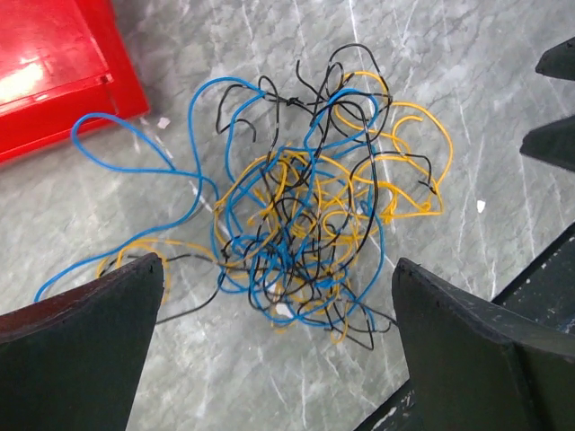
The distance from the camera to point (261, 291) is 26 cm.
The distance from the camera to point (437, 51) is 28 cm.
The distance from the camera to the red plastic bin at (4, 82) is 21 cm.
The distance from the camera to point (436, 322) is 10 cm.
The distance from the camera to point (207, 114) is 24 cm.
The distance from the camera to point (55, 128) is 19 cm.
